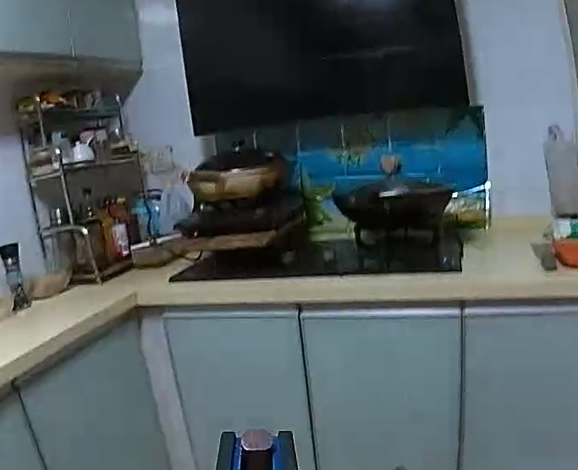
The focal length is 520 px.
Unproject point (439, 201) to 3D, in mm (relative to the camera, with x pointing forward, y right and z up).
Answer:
(1267, 374, 92)

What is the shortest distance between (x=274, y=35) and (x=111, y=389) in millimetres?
1111

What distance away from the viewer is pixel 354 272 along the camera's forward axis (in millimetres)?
1205

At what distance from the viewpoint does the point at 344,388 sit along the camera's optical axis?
3.879 ft

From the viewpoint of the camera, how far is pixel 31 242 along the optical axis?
4.798 feet

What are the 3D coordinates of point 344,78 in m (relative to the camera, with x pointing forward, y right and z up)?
(1.485, 0.163, 0.464)

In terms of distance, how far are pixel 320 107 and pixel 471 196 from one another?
0.533 metres

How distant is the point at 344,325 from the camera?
1.153 m

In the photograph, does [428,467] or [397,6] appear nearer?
[428,467]

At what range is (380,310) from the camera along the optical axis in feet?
3.688

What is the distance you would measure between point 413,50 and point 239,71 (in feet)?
1.731

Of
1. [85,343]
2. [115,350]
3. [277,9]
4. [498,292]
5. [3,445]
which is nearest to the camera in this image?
[3,445]

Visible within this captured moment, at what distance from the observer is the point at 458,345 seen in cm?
107.9

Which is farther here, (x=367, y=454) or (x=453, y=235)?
(x=453, y=235)

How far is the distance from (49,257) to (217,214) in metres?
0.564

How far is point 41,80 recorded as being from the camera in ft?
4.820

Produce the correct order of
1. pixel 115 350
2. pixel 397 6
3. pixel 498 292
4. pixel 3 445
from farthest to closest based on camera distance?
pixel 397 6 > pixel 115 350 > pixel 498 292 > pixel 3 445

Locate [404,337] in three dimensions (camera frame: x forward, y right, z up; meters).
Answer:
(1.114, 0.255, -0.220)

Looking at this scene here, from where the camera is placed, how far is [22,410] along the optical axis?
2.968 feet

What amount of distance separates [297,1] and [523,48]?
0.690 metres

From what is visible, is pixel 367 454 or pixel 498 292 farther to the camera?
pixel 367 454

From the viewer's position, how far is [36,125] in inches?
56.77

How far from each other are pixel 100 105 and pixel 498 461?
1.609 meters
